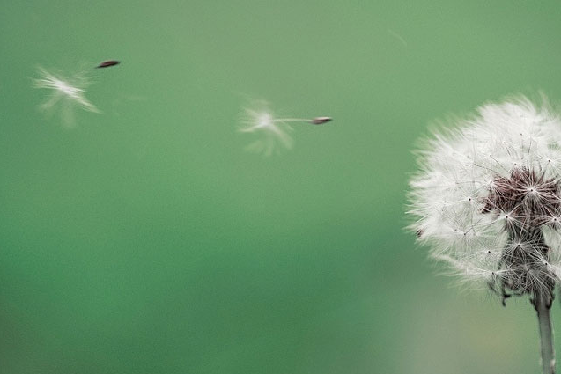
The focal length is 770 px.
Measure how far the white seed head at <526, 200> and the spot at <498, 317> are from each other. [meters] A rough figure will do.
0.04m

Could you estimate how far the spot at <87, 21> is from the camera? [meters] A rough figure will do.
0.15m

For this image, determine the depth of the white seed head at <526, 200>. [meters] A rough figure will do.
0.11m

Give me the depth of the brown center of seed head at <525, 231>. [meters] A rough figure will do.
0.11m

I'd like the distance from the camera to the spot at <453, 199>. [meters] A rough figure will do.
0.12m

